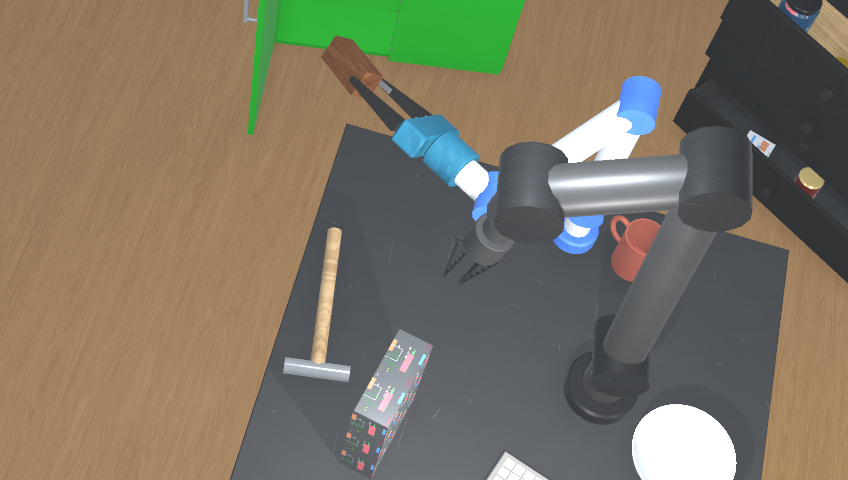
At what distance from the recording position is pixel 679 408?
2.464m

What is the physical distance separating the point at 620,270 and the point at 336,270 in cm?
51.4

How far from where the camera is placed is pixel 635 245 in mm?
2668

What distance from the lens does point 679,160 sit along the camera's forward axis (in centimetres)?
191.5

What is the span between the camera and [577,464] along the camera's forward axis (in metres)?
2.443

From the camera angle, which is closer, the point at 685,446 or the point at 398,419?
the point at 398,419

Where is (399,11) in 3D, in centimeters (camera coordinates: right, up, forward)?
(-6.1, 56.8, 362.5)

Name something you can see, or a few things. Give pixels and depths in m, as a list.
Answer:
- box [384, 403]: 2.208 m
- block [351, 64]: 2.394 m

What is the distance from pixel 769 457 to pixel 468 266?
46.29 inches

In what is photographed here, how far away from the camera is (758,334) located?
8.604 ft

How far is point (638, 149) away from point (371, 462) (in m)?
1.705

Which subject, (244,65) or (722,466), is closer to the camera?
(722,466)

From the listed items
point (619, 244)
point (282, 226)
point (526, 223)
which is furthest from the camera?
point (282, 226)

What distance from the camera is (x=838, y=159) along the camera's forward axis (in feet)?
11.176

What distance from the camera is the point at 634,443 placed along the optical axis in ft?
7.954

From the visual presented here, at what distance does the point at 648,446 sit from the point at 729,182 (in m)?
0.734

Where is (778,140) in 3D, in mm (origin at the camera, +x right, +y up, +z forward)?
(931, 261, 3825)

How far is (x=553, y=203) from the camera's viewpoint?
194.6cm
